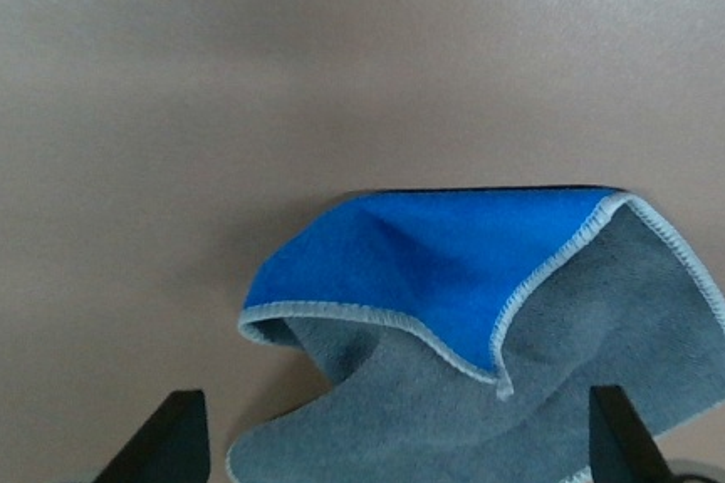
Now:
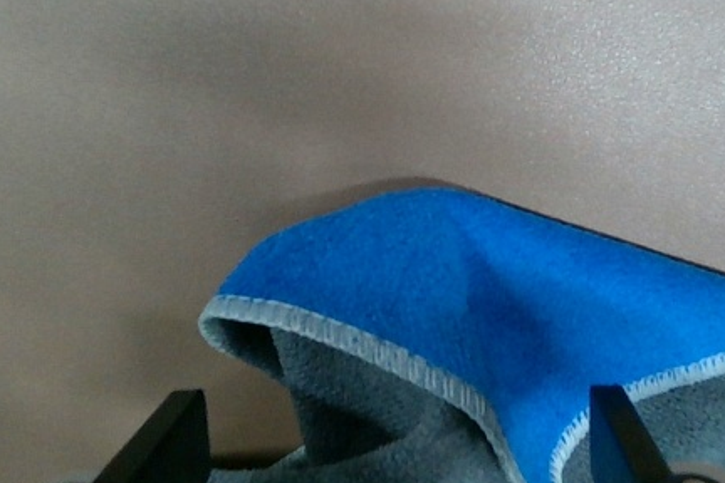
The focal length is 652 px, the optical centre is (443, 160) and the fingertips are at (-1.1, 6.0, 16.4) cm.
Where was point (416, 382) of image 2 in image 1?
[367, 321]
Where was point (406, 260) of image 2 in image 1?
[343, 251]
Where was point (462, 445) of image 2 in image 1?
[411, 349]
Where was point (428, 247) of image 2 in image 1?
[355, 238]
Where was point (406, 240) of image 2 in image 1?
[341, 239]
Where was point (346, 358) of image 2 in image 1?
[326, 320]
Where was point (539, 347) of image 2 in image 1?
[459, 274]
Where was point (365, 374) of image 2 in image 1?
[344, 327]
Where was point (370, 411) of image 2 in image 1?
[356, 347]
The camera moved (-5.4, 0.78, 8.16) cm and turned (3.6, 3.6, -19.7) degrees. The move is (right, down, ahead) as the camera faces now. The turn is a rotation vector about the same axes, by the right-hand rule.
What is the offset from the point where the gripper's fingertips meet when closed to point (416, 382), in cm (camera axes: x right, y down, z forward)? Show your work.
Same point in image 1: (367, 321)
Lens distortion: small
Without the rotation = (367, 321) rotated by (-3.6, -3.6, 19.7) degrees = (266, 323)
Parallax in x = 266 - 416 = -150 px
Pixels from centre = 266 - 443 = -177 px
Depth = (focal length * move right - pixels from centre * move ahead) / parallax = (652 * (-5.4) - (-177) * 8.16) / (-150) = (-3520.8 - (-1444.32)) / (-150) = -2076.48 / (-150) = 13.8 cm
Right of the camera = (x - centre x) * depth / focal length = (416 - 443) * 13.8 / 652 = -0.6 cm
Down from the camera = (y - centre y) * depth / focal length = (382 - 160) * 13.8 / 652 = 4.7 cm
From the fingertips = (right, down, depth) - fingertips = (-0.6, 4.7, 13.8) - (-1.1, 6.0, 16.4) = (0.5, -1.3, -2.6) cm
If I closed now, would that point be between the fingertips? maybe
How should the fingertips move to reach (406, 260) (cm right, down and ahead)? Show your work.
Same point in image 1: (343, 251)
Lens distortion: small
Without the rotation = (343, 251) rotated by (-3.6, -3.6, 19.7) degrees = (268, 247)
Parallax in x = 268 - 406 = -138 px
Pixels from centre = 268 - 443 = -175 px
Depth = (focal length * move right - pixels from centre * move ahead) / parallax = (652 * (-5.4) - (-175) * 8.16) / (-138) = (-3520.8 - (-1428)) / (-138) = -2092.8 / (-138) = 15.2 cm
Right of the camera = (x - centre x) * depth / focal length = (406 - 443) * 15.2 / 652 = -0.9 cm
Down from the camera = (y - centre y) * depth / focal length = (260 - 160) * 15.2 / 652 = 2.3 cm
From the fingertips = (right, down, depth) - fingertips = (-0.9, 2.3, 15.2) - (-1.1, 6.0, 16.4) = (0.2, -3.7, -1.2) cm
If I closed now, would that point be between the fingertips? no
